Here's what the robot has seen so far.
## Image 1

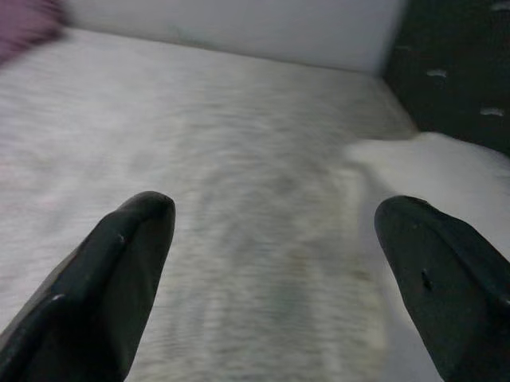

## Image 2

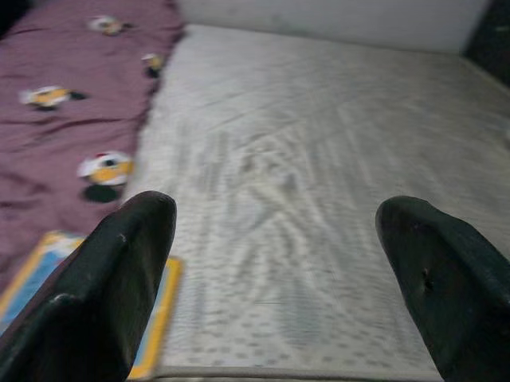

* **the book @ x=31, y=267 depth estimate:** 398 millimeters.
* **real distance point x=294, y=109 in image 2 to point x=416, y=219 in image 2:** 810 millimeters.
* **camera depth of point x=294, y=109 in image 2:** 857 millimeters.
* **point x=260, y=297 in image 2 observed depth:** 442 millimeters.
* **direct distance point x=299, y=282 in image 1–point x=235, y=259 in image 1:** 104 millimeters.
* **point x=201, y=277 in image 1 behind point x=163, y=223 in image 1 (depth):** 377 millimeters.
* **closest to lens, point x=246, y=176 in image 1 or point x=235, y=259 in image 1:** Point x=235, y=259 in image 1.
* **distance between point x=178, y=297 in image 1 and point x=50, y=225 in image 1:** 245 millimeters.
